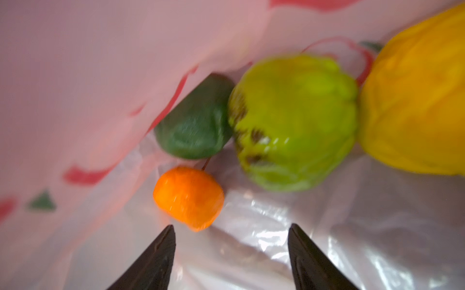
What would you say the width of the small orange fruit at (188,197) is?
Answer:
59 millimeters.
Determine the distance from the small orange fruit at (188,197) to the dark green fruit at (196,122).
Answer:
54 millimeters.
